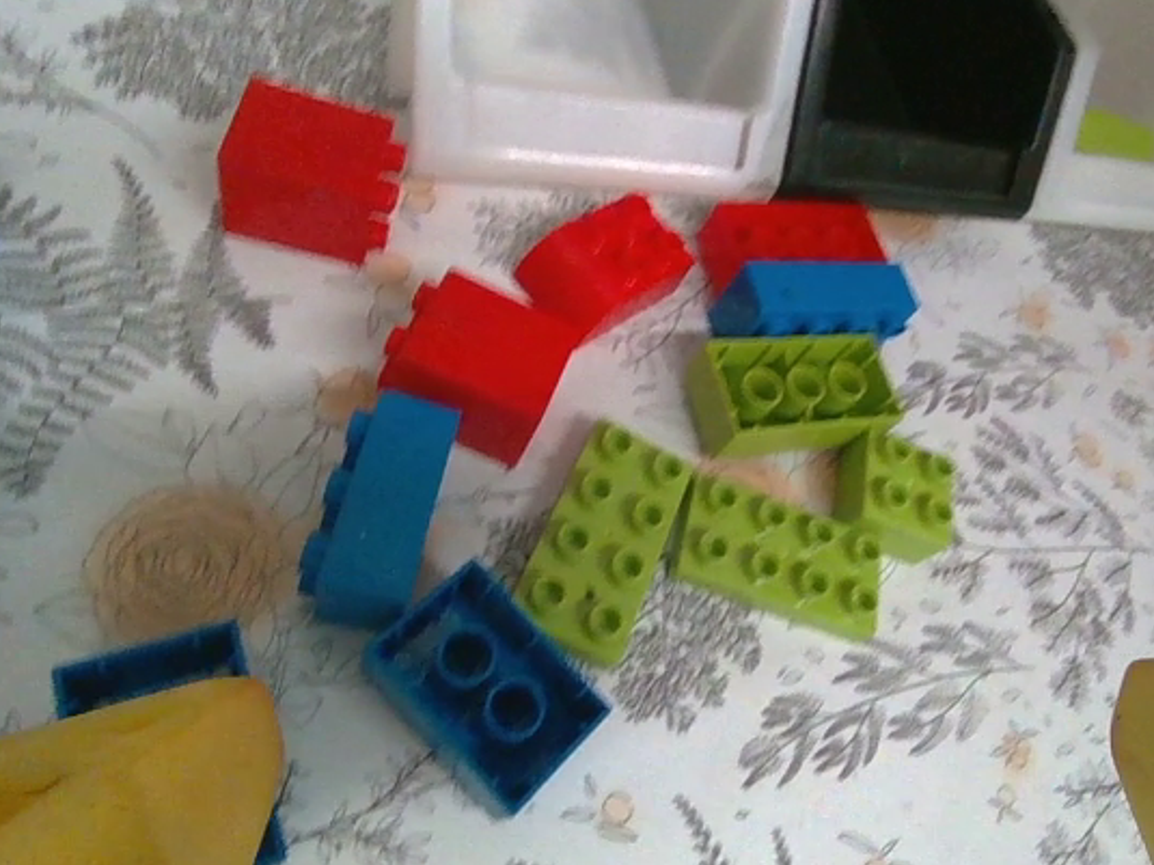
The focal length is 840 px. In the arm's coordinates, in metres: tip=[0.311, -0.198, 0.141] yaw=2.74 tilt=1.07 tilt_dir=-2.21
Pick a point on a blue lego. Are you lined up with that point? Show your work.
Blue lego: at (361, 564)
Going straight down, the gripper lands at: (499, 817)
Gap right in the picture ≈ -0.037 m
Gap up in the picture ≈ 0.046 m
Picture right, in the arm's axes = (cos(yaw), sin(yaw)) = (cos(2.74), sin(2.74)) = (-0.920, 0.391)
Picture up, in the arm's axes = (-sin(yaw), cos(yaw)) = (-0.391, -0.920)
Move = gap right * picture right + gap up * picture up = -0.037 * (-0.920, 0.391) + 0.046 * (-0.391, -0.920) = (0.016, -0.057) m
Goal = tip + move = (0.311, -0.198) + (0.016, -0.057) = (0.327, -0.255) m
Distance to move = sqrt(0.016^2 + (-0.057)^2) = 0.059 m
Lined up (within 0.02 m)? 0.059 >= 0.02, so no
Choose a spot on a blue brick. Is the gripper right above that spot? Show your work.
Blue brick: at (471, 674)
Going straight down, the gripper lands at: (499, 817)
Gap right in the picture ≈ -0.009 m
Gap up in the picture ≈ 0.030 m
Picture right, in the arm's axes = (cos(yaw), sin(yaw)) = (cos(2.74), sin(2.74)) = (-0.920, 0.391)
Picture up, in the arm's axes = (-sin(yaw), cos(yaw)) = (-0.391, -0.920)
Move = gap right * picture right + gap up * picture up = -0.009 * (-0.920, 0.391) + 0.030 * (-0.391, -0.920) = (-0.003, -0.031) m
Goal = tip + move = (0.311, -0.198) + (-0.003, -0.031) = (0.308, -0.229) m
Distance to move = sqrt((-0.003)^2 + (-0.031)^2) = 0.031 m
Lined up (within 0.02 m)? 0.031 >= 0.02, so no
